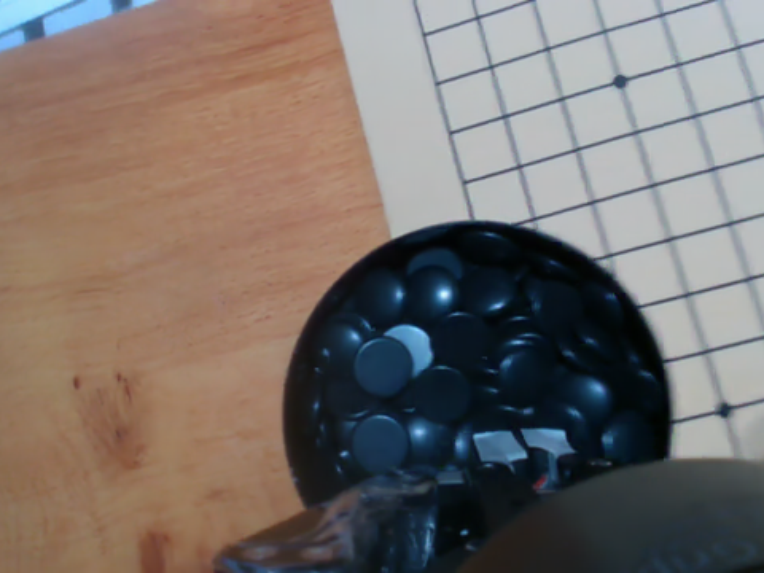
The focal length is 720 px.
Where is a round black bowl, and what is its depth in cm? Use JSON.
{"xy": [476, 336], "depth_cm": 25.2}
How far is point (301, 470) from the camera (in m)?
0.247
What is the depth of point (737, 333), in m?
0.275
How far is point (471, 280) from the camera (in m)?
0.257
